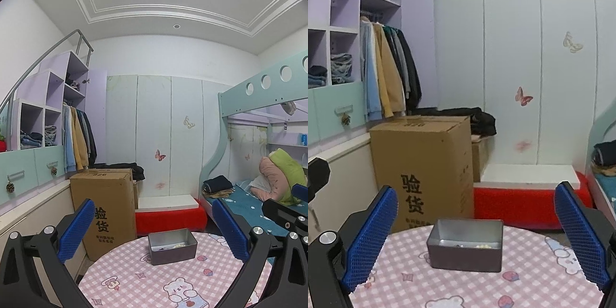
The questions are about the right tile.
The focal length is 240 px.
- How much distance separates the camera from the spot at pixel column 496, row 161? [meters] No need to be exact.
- 1.8 m
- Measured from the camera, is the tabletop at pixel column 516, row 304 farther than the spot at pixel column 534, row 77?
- no
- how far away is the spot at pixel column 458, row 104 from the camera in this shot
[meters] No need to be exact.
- 1.8 m
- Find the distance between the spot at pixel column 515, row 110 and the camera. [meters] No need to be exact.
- 1.7 m
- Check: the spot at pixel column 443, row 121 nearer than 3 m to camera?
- yes
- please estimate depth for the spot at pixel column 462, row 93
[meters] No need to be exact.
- 1.7 m
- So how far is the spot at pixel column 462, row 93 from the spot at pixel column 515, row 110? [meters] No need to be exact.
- 0.4 m
